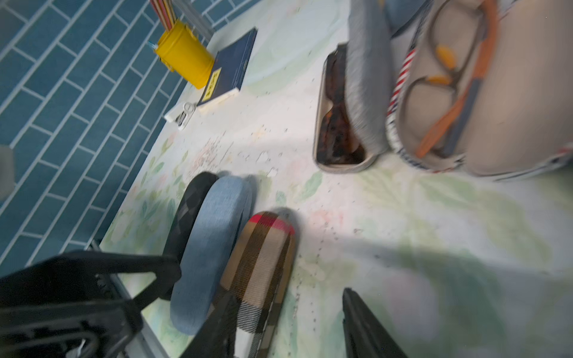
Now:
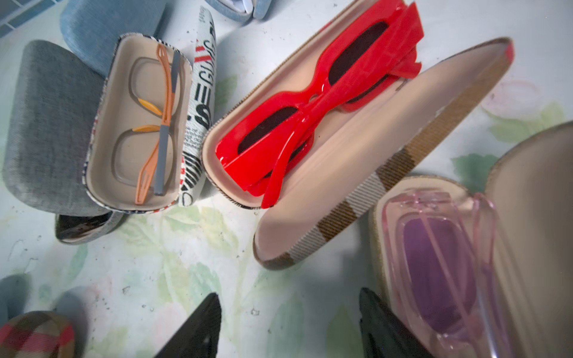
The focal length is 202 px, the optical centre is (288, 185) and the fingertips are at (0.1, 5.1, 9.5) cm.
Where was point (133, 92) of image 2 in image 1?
[433, 37]
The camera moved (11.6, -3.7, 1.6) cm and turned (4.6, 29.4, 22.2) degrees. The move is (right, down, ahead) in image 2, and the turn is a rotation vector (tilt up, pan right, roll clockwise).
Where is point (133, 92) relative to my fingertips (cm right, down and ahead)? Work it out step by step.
Match in image 1: (433, 37)
Lens distortion: small
Without the rotation = (433, 37) rotated by (-4.6, -29.4, -22.2) degrees = (260, 59)
Disparity in x = 260 - 133 = 127 px
Pixels from centre = 260 - 288 = -28 px
Depth = (focal length * move right - pixels from centre * move ahead) / disparity = (202 * 11.6 - (-28) * 1.6) / 127 = (2343.2 - (-44.8)) / 127 = 2388 / 127 = 18.8 cm
Right of the camera ~ -14.6 cm
Down from the camera ~ -8.0 cm
From the fingertips = (right, down, depth) - fingertips = (-14.6, -8.0, 18.8) - (0.1, 5.1, 9.5) = (-14.7, -13.1, 9.3) cm
Between the fingers? no
